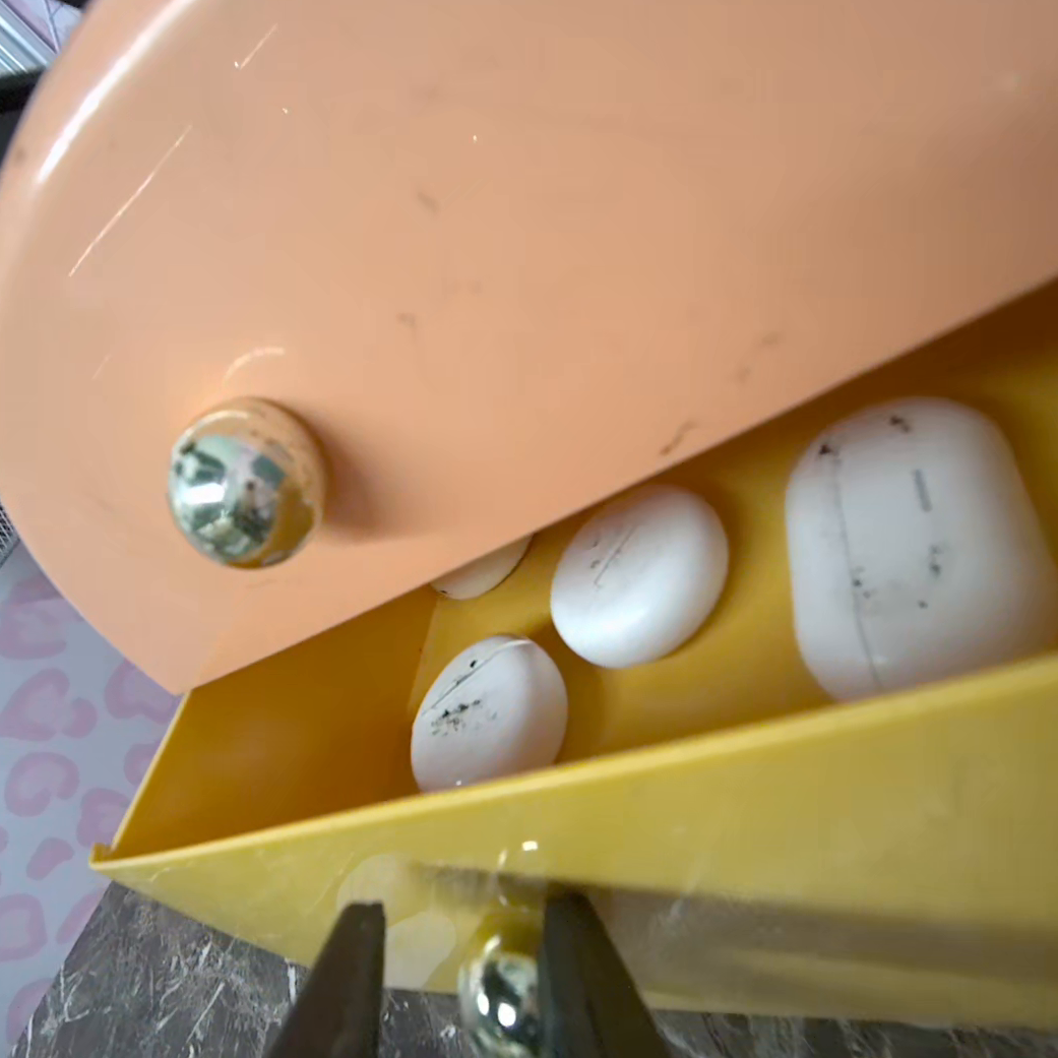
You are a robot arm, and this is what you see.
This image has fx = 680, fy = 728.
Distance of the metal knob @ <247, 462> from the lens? The camera is 0.093 metres from the metal knob @ <247, 462>.
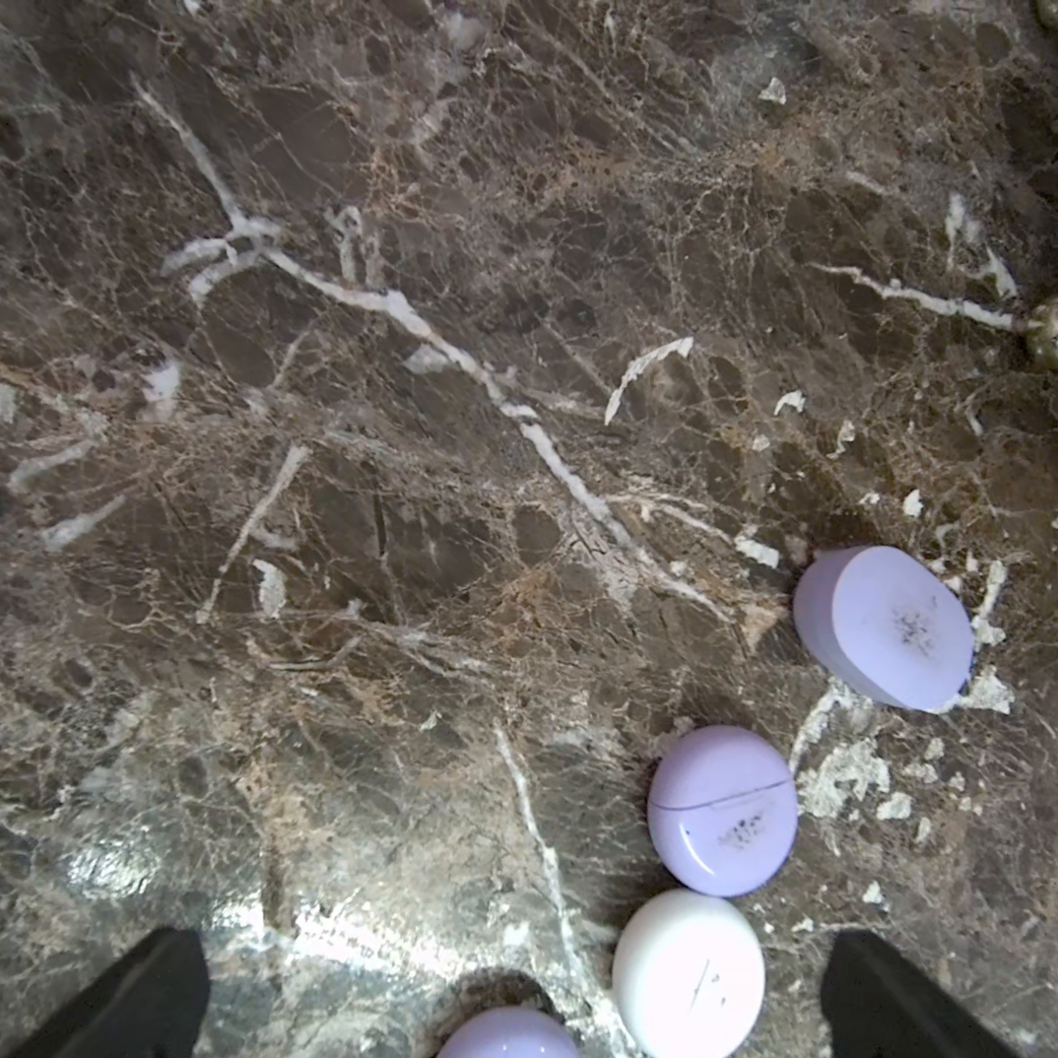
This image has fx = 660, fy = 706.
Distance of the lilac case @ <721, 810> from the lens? The camera is 0.203 metres from the lilac case @ <721, 810>.
